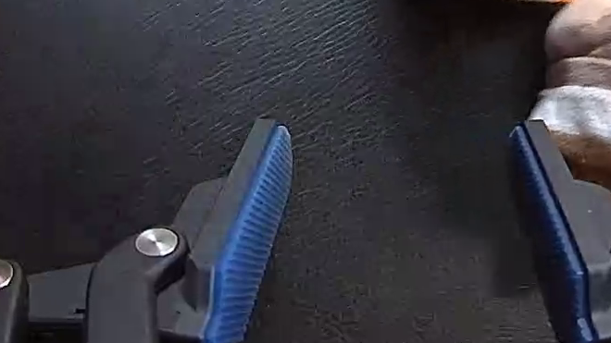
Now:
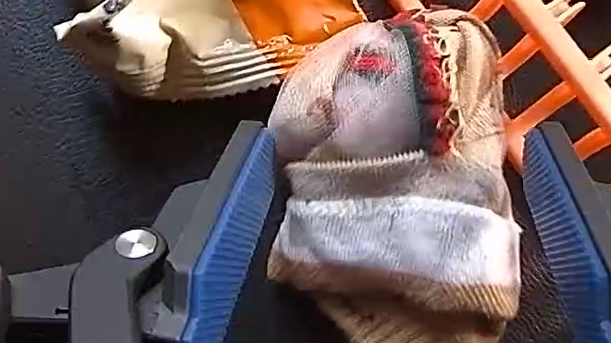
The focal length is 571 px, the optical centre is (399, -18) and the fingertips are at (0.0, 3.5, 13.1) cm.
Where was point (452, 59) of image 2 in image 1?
out of view
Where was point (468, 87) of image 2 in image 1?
out of view
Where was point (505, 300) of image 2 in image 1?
out of view
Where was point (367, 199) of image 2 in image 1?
out of view
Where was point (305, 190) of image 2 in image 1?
[583, 78]
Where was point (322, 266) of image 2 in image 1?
[581, 138]
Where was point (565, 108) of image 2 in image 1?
out of view
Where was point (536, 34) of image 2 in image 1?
out of view
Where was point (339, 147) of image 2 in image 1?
out of view
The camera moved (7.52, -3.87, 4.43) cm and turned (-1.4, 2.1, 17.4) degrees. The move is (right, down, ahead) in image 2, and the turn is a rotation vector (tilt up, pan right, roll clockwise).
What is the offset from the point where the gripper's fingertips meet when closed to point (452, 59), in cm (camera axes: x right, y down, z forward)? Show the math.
In image 1: out of view, so can't triangulate
Estimated depth ≈ 12.4 cm
Right of the camera = (x − centre x) × depth ÷ focal length = (452 − 399) × 12.4 ÷ 571 = 1.2 cm
Down from the camera = (y − centre y) × depth ÷ focal length = (59 − (-18)) × 12.4 ÷ 571 = 1.7 cm
Offset = (right, down, depth) − fingertips = (1.2, 1.7, 12.4) − (0.0, 3.5, 13.1) = (1.2, -1.8, -0.7) cm
Would the fingertips close on that exact spot? no
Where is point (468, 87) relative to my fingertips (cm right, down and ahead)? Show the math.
In image 1: out of view, so can't triangulate
Estimated depth ≈ 12.5 cm
Right of the camera = (x − centre x) × depth ÷ focal length = (468 − 399) × 12.5 ÷ 571 = 1.5 cm
Down from the camera = (y − centre y) × depth ÷ focal length = (87 − (-18)) × 12.5 ÷ 571 = 2.3 cm
Offset = (right, down, depth) − fingertips = (1.5, 2.3, 12.5) − (0.0, 3.5, 13.1) = (1.5, -1.2, -0.6) cm
Would the fingertips close on that exact spot? maybe
